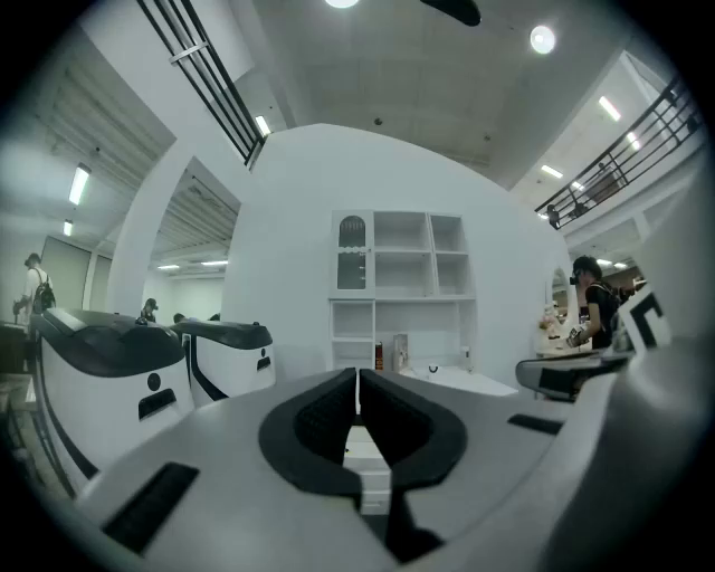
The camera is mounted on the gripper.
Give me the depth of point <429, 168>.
1.514 meters
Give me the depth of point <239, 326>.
0.860 meters
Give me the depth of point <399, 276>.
1.322 meters
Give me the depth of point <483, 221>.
1.314 meters
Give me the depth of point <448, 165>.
1.507 meters
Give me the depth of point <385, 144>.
1.651 meters
